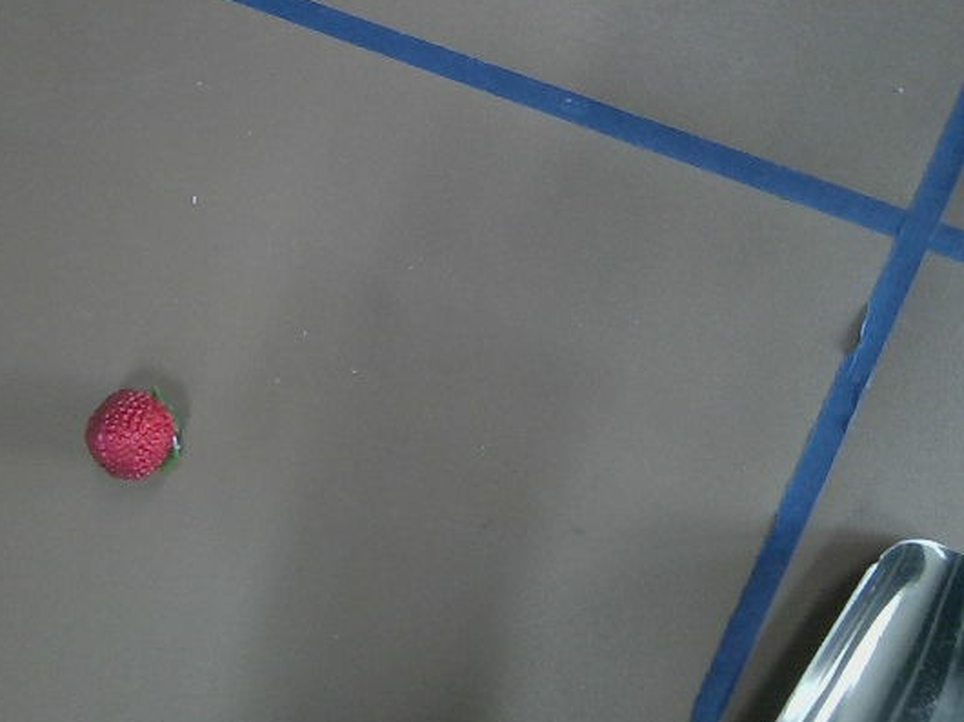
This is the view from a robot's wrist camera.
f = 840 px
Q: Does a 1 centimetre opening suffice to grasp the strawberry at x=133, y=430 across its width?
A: no
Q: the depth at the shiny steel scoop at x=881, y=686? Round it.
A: 26 centimetres
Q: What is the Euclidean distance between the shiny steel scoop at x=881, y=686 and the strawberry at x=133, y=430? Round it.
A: 26 centimetres
